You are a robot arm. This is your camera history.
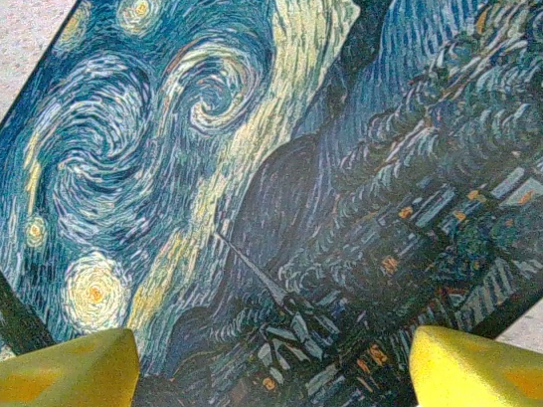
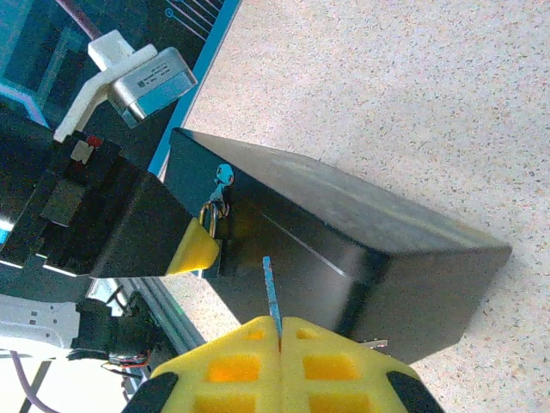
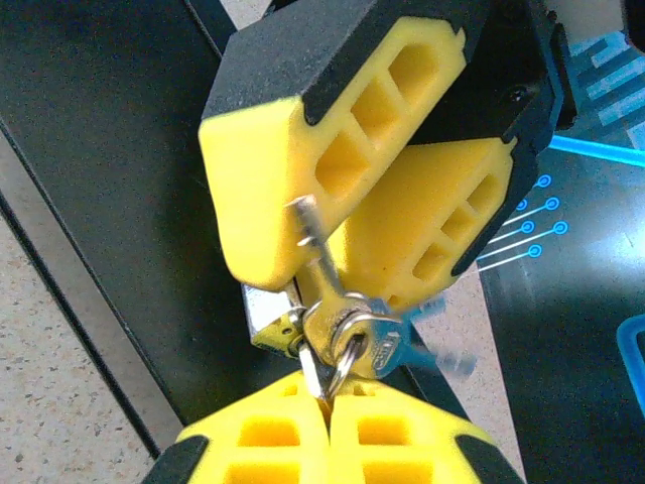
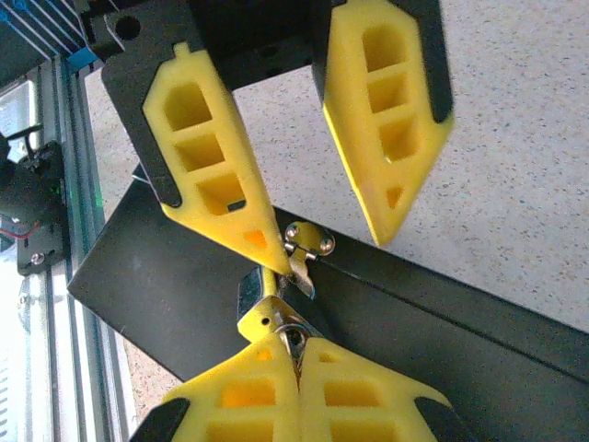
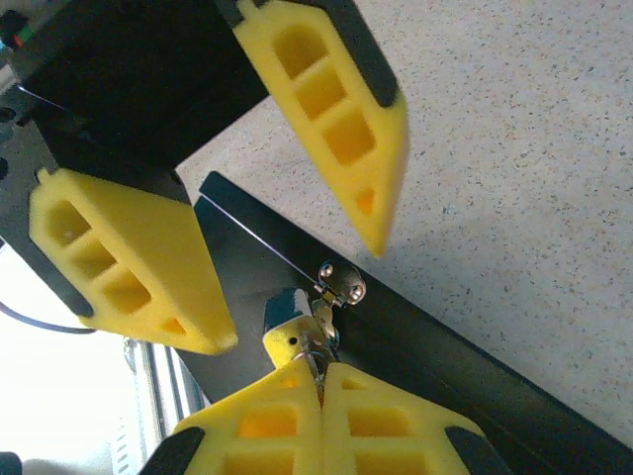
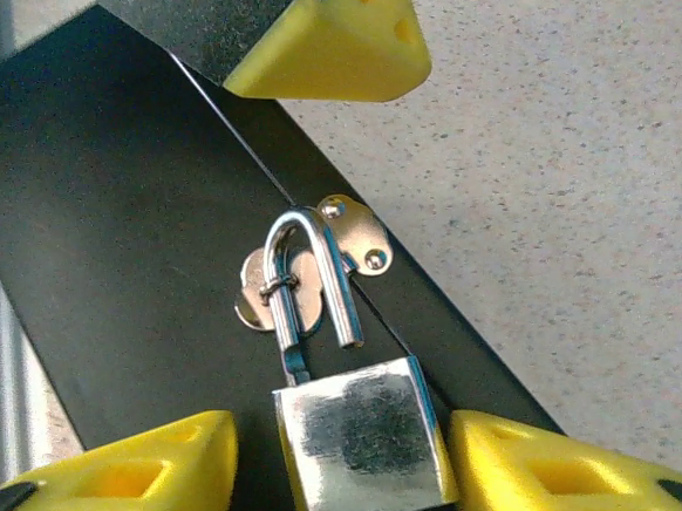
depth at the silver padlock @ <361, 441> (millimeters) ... 83
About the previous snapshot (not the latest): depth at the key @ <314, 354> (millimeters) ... 99
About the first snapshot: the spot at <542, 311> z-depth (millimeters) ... 155
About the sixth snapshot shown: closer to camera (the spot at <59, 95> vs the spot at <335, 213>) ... spot at <335, 213>
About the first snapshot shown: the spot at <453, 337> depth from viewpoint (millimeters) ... 83
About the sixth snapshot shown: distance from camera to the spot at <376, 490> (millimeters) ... 80
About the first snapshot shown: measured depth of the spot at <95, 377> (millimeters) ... 73
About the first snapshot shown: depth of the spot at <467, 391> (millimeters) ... 69
